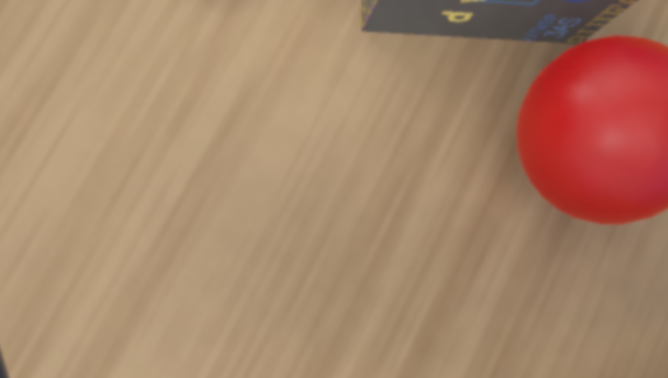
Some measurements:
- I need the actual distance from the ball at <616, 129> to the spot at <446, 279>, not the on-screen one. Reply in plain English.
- They're about 6.0 cm apart.
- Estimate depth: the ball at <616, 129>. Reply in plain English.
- Its depth is about 16.8 cm.
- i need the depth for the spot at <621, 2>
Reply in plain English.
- Close to 19.1 cm.
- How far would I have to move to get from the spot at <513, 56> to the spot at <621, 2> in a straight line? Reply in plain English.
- Around 3.4 cm, point to point.
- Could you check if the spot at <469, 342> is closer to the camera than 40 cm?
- Yes
